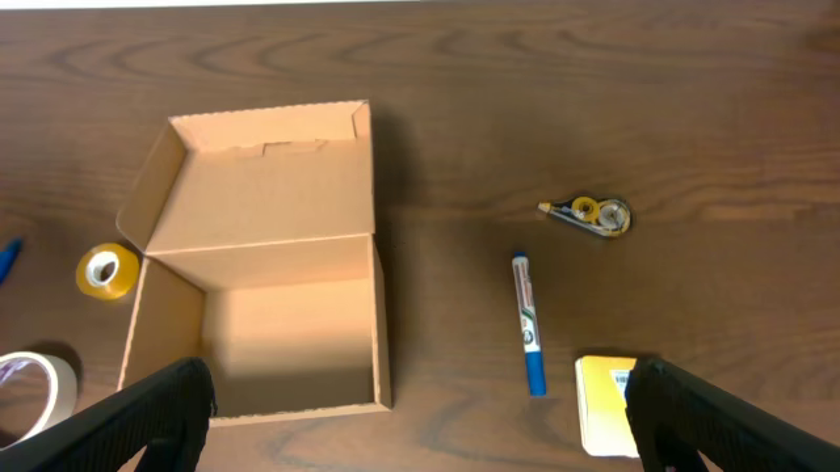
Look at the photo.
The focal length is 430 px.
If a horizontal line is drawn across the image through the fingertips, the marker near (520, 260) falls above it.
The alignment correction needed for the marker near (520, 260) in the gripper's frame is 10.2 centimetres right and 13.0 centimetres down.
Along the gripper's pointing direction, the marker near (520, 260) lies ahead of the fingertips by 30.6 centimetres.
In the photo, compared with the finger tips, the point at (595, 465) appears lower.
